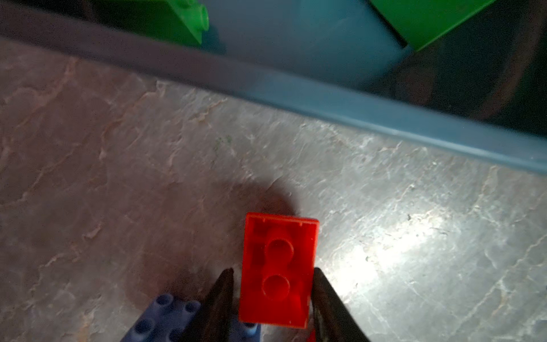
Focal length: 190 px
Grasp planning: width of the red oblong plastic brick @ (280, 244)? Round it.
~0.03 m.
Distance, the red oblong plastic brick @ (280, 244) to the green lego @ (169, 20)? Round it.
~0.10 m.
